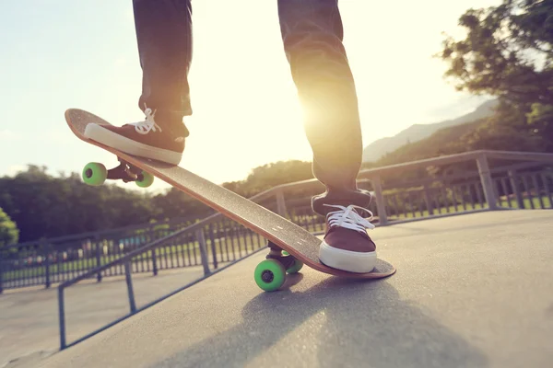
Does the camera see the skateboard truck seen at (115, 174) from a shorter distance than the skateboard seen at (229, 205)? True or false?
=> false
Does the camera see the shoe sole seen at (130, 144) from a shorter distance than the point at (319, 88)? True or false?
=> false
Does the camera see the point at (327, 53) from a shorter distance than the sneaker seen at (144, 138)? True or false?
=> true
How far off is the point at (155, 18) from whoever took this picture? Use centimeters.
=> approx. 92.1 centimeters
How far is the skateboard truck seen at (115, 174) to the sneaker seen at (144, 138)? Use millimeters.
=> approx. 137 millimeters
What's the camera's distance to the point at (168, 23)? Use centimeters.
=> approx. 93.3 centimeters
